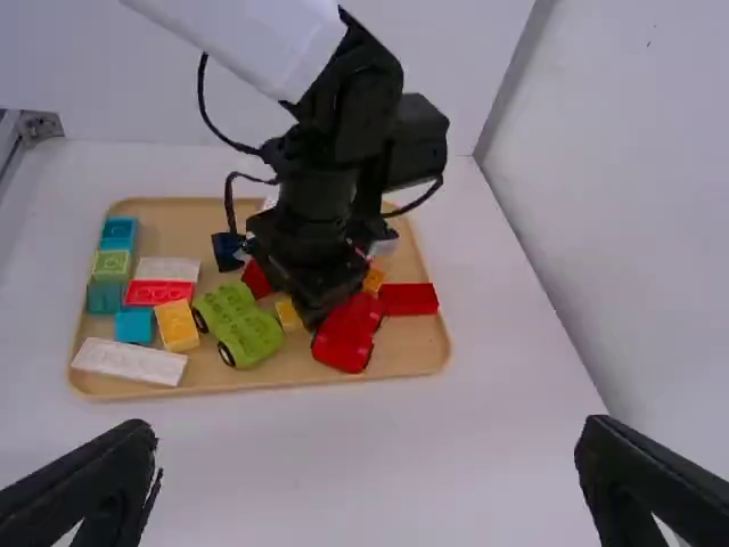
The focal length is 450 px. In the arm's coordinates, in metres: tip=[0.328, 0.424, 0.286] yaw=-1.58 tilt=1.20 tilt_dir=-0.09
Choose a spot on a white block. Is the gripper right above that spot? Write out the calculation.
White block: at (99, 356)
Spot straight below the gripper: below the picture
Error right in the picture: about -0.197 m
Error up in the picture: about 0.186 m
Picture right, in the arm's axes = (cos(yaw), sin(yaw)) = (cos(-1.58), sin(-1.58)) = (-0.009, -1.000)
Picture up, in the arm's axes = (-sin(yaw), cos(yaw)) = (1.000, -0.009)
Move = error right * picture right + error up * picture up = -0.197 * (-0.009, -1.000) + 0.186 * (1.000, -0.009) = (0.188, 0.195) m
Target = tip + move = (0.328, 0.424) + (0.188, 0.195) = (0.516, 0.619) m
Distance to move = sqrt(0.188^2 + 0.195^2) = 0.271 m
Lined up (within 0.02 m)? 0.271 >= 0.02, so no
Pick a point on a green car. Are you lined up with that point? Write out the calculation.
Green car: at (248, 335)
Spot straight below the gripper: below the picture
Error right in the picture: about -0.064 m
Error up in the picture: about 0.218 m
Picture right, in the arm's axes = (cos(yaw), sin(yaw)) = (cos(-1.58), sin(-1.58)) = (-0.009, -1.000)
Picture up, in the arm's axes = (-sin(yaw), cos(yaw)) = (1.000, -0.009)
Move = error right * picture right + error up * picture up = -0.064 * (-0.009, -1.000) + 0.218 * (1.000, -0.009) = (0.219, 0.062) m
Target = tip + move = (0.328, 0.424) + (0.219, 0.062) = (0.547, 0.486) m
Distance to move = sqrt(0.219^2 + 0.062^2) = 0.228 m
Lined up (within 0.02 m)? 0.228 >= 0.02, so no
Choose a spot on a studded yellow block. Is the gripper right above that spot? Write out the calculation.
Studded yellow block: at (178, 331)
Spot straight below the gripper: below the picture
Error right in the picture: about -0.132 m
Error up in the picture: about 0.217 m
Picture right, in the arm's axes = (cos(yaw), sin(yaw)) = (cos(-1.58), sin(-1.58)) = (-0.009, -1.000)
Picture up, in the arm's axes = (-sin(yaw), cos(yaw)) = (1.000, -0.009)
Move = error right * picture right + error up * picture up = -0.132 * (-0.009, -1.000) + 0.217 * (1.000, -0.009) = (0.218, 0.130) m
Target = tip + move = (0.328, 0.424) + (0.218, 0.130) = (0.546, 0.554) m
Distance to move = sqrt(0.218^2 + 0.130^2) = 0.254 m
Lined up (within 0.02 m)? 0.254 >= 0.02, so no
